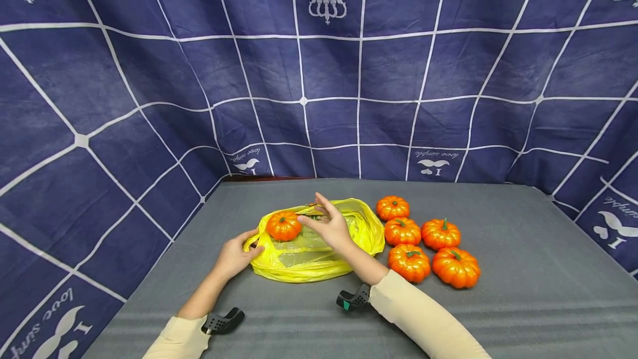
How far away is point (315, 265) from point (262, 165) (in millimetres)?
426

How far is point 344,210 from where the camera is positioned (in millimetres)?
622

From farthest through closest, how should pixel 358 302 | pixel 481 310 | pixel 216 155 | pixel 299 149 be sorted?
1. pixel 216 155
2. pixel 299 149
3. pixel 481 310
4. pixel 358 302

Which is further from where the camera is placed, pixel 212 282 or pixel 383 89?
pixel 383 89

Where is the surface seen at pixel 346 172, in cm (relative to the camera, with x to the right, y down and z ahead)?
(7.6, -2.5, 75.7)

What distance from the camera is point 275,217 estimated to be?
1.830 ft

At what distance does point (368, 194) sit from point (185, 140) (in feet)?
1.735

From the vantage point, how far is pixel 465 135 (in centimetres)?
63.0

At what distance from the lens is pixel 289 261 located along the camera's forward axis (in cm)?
51.5

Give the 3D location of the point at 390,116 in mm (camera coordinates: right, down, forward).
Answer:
(182, -189, 616)

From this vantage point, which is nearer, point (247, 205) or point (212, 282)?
point (212, 282)

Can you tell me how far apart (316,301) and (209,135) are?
50.4cm

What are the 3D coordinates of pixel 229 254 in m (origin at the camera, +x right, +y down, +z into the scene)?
(-0.186, 0.166, 0.453)

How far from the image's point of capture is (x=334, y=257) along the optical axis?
499 millimetres

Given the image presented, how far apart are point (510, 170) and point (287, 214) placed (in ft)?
2.200

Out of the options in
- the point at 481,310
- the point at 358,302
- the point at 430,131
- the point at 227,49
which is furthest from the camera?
the point at 430,131

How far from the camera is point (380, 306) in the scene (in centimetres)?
37.1

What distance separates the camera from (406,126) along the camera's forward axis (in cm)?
63.1

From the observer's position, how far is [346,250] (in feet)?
1.340

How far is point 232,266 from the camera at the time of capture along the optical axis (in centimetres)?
44.0

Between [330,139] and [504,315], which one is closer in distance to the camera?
[504,315]

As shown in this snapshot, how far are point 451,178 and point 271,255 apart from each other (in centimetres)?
60.3

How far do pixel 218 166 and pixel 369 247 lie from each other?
0.573m
